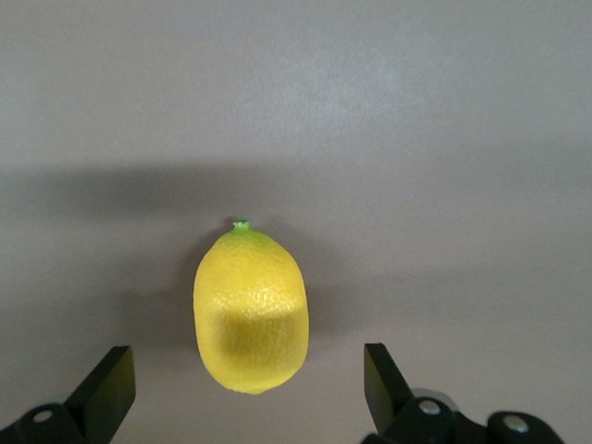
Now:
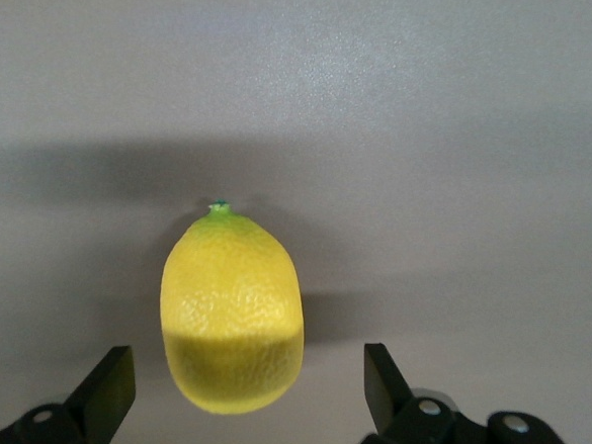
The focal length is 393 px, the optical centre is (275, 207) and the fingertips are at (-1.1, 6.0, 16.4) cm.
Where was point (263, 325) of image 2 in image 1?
[277, 317]
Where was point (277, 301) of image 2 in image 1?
[288, 299]
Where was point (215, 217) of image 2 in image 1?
[238, 233]
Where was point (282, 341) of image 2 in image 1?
[292, 330]
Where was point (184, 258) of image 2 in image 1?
[215, 264]
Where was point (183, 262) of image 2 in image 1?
[214, 267]
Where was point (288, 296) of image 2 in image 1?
[297, 296]
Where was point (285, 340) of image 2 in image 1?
[295, 330]
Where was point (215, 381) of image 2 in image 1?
[238, 361]
